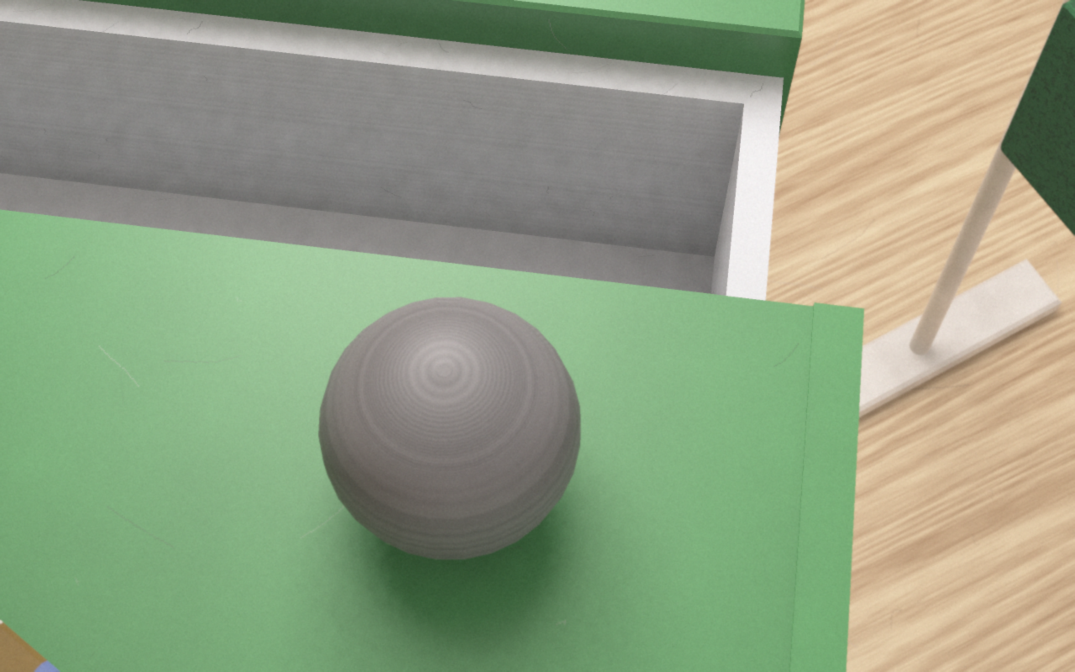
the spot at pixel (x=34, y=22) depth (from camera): 0.366 m.
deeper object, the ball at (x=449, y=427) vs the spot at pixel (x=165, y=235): The spot at pixel (x=165, y=235).
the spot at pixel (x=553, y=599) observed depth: 0.277 m.
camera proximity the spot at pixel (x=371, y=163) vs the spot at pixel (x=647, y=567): The spot at pixel (x=647, y=567).
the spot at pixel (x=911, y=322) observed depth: 0.842 m.
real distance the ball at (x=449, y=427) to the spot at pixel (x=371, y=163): 0.163 m.
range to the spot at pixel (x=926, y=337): 0.816 m.
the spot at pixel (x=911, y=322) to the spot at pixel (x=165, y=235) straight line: 0.594 m.
